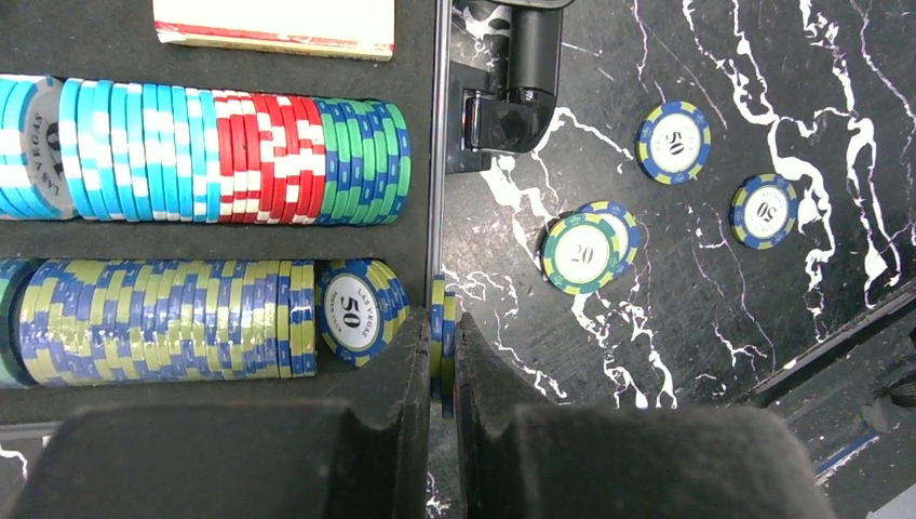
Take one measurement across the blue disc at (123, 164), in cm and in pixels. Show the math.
True size ≈ 3.8 cm
Opposite edges: (116, 83), (128, 221)
Size in pixels = √((128 - 116)² + (221 - 83)²) = 139 px
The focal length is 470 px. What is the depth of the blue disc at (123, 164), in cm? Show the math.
Distance from the camera = focal length × true size / size in pixels = 470 × 3.8 / 139 = 12.8 cm
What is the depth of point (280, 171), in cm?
13.2
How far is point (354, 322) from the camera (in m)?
0.157
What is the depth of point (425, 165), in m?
0.156
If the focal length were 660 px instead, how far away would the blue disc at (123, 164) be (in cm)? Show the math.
Distance from the camera = focal length × true size / size in pixels = 660 × 3.8 / 139 = 18.0 cm
